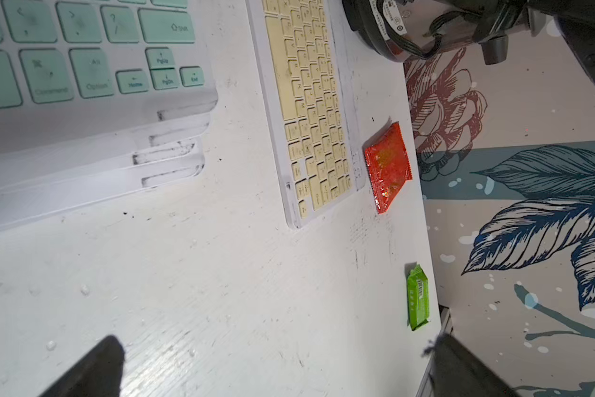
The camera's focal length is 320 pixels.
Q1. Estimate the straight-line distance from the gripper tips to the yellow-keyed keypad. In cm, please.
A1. 25.9 cm

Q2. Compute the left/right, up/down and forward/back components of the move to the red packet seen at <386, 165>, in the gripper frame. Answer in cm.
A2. 14.5 cm to the right, then 9.9 cm down, then 31.3 cm forward

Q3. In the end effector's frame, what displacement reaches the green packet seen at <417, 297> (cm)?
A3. 20.8 cm to the right, then 28.1 cm down, then 27.4 cm forward

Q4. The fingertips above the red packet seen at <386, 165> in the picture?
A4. no

